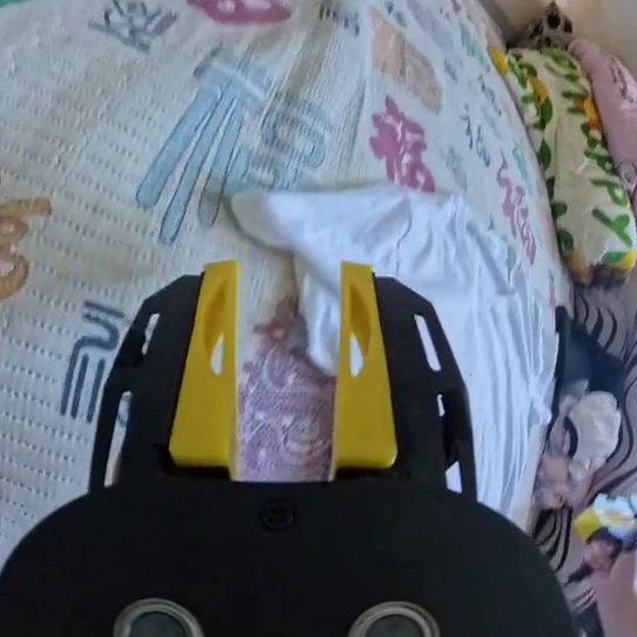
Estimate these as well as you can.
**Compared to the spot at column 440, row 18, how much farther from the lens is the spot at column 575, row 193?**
10.3 in behind.

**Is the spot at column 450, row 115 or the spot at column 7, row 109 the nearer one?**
The spot at column 7, row 109, it seems.

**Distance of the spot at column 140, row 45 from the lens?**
It's roughly 5.8 in from the lens.

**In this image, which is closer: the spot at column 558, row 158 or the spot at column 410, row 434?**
Looks like the spot at column 410, row 434.

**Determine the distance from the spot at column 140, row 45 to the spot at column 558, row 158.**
My estimate is 43.7 in.

